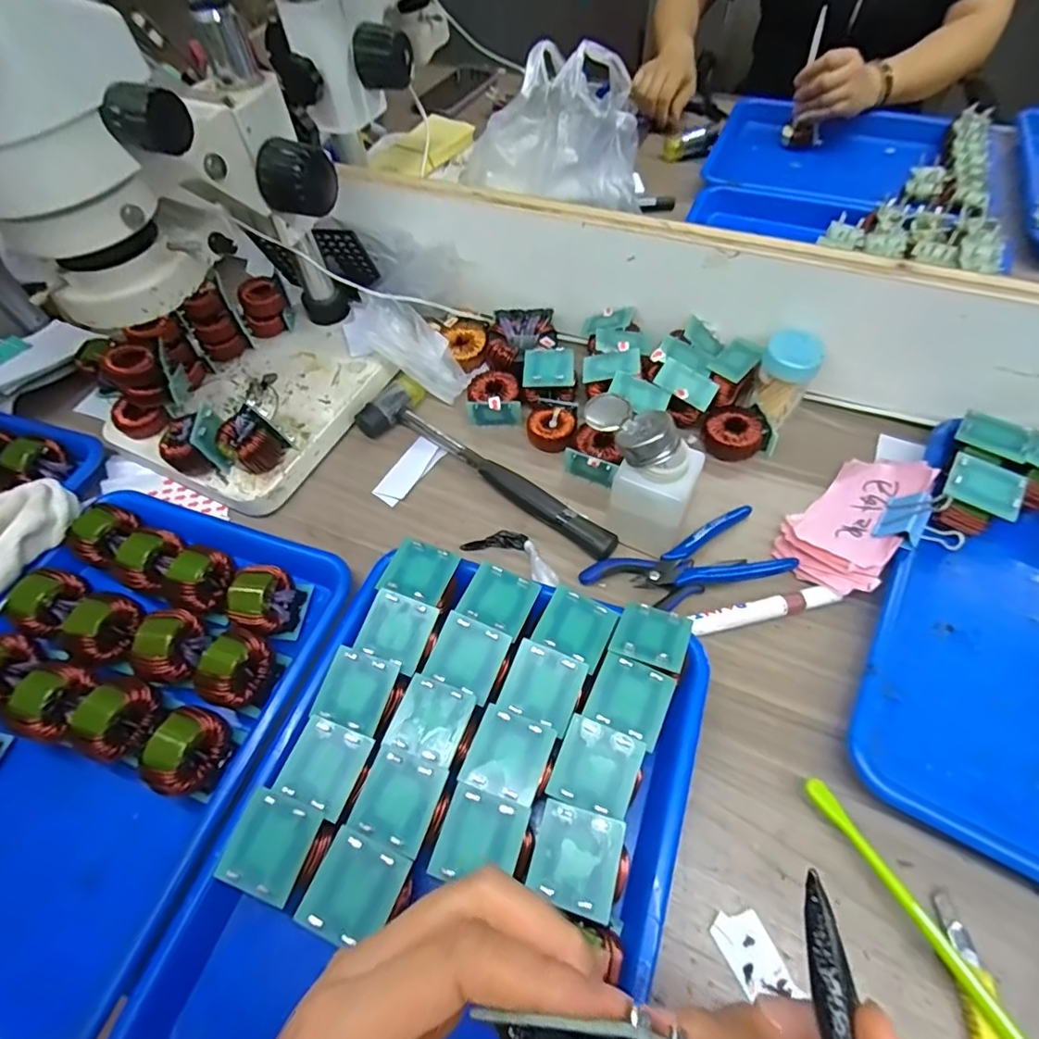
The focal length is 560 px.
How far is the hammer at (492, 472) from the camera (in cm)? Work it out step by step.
Edge pixels: (370, 401), (598, 560)
True size parallel to the image plane ≈ 24.5 cm
Size in the image = √((598 − 370)² + (560 − 401)²) = 278 px
Distance = focal length × true size ÷ size in the image = 560 × 24.5 ÷ 278 = 49.4 cm
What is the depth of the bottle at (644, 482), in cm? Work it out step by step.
Edge pixels: (651, 410), (651, 552)
True size parallel to the image plane ≈ 10.4 cm
Size in the image = 552 − 410 = 142 px
Distance = focal length × true size ÷ size in the image = 560 × 10.4 ÷ 142 = 41.0 cm
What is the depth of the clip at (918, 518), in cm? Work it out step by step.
Edge pixels: (881, 512), (966, 538)
True size parallel to the image plane ≈ 6.4 cm
Size in the image = √((966 − 881)² + (538 − 512)²) = 89 px
Distance = focal length × true size ÷ size in the image = 560 × 6.4 ÷ 89 = 40.3 cm
